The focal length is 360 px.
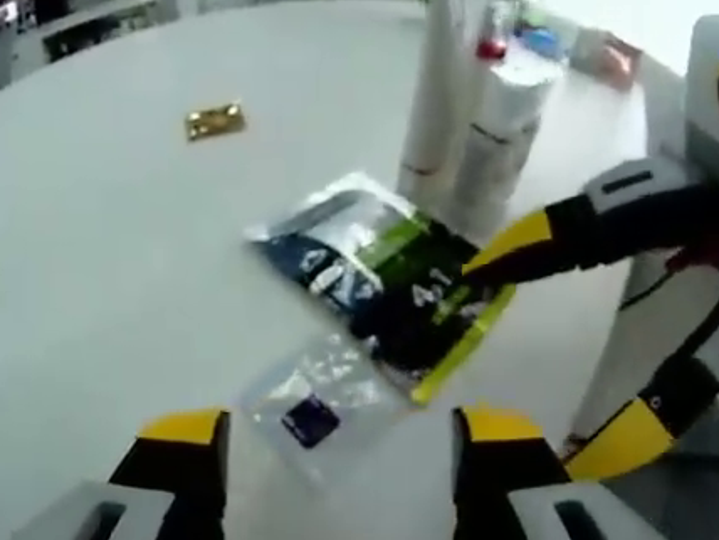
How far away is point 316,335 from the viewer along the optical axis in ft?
0.653

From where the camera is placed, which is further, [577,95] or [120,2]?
[120,2]

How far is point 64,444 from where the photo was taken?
12.7 cm

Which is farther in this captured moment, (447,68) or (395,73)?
(395,73)

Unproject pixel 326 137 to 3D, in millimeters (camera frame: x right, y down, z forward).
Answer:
(-32, -133, 340)

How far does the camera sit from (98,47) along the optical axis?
23.64 inches

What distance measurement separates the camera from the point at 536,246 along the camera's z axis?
0.139 m

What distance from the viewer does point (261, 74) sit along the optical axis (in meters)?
0.446

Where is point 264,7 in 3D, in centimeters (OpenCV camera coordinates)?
(-28.7, -82.2, 87.4)

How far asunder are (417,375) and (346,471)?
64 mm

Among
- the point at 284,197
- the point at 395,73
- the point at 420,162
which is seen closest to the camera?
the point at 420,162

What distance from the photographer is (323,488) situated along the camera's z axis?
146mm

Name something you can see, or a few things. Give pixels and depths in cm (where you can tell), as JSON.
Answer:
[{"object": "green panel", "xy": [378, 276], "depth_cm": 22.7}, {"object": "white table", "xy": [76, 234], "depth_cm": 22.1}, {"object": "small clear sachet", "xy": [314, 411]}, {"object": "small gold packet", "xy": [214, 118], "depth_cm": 34.7}]

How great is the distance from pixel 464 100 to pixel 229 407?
24.0 centimetres

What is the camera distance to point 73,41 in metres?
1.880

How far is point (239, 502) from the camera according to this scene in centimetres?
13.5

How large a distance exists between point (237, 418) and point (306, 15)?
986 mm

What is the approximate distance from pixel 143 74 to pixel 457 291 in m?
0.576
